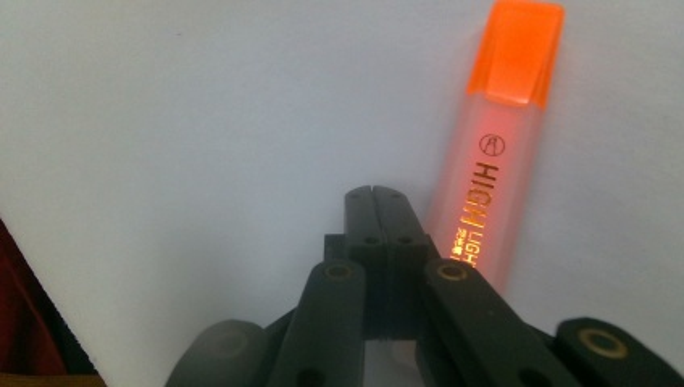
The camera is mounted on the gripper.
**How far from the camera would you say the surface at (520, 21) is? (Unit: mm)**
About 114 mm.

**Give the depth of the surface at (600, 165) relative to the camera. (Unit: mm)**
Its depth is about 110 mm.

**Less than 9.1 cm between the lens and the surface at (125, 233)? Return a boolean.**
false

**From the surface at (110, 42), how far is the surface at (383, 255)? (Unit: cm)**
Around 16.7 cm, point to point.

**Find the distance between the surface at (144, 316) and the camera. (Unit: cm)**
It's about 12.0 cm away.

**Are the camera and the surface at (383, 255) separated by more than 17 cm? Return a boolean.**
false

